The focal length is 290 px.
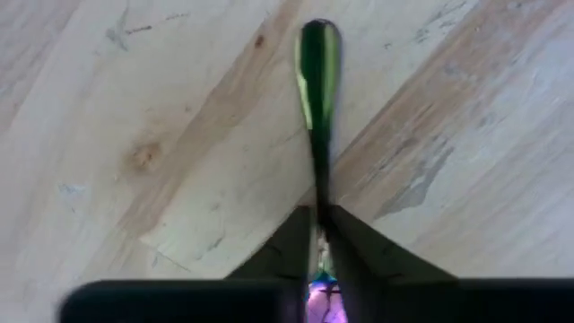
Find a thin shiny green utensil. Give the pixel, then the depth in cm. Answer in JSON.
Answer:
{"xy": [319, 107], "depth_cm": 8.4}

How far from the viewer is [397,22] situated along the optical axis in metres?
0.081

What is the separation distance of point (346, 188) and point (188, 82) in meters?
0.058

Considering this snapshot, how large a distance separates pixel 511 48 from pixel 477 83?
0.042ft

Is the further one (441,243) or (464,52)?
(441,243)

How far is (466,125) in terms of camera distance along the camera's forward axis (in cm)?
9.1

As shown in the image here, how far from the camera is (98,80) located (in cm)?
8.4

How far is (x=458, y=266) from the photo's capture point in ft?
0.357

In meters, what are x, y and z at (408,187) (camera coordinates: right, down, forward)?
(0.040, 0.008, 0.098)

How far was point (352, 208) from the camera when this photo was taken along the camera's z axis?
95mm

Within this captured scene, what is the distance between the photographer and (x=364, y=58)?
0.083 metres

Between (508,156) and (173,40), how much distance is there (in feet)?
0.364

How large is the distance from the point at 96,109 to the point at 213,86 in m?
0.038

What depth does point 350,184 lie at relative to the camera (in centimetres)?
9.3

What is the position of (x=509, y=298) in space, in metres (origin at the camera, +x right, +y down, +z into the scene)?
(0.027, 0.016, 0.035)

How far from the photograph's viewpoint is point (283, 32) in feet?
0.254

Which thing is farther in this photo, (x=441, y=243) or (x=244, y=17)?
(x=441, y=243)
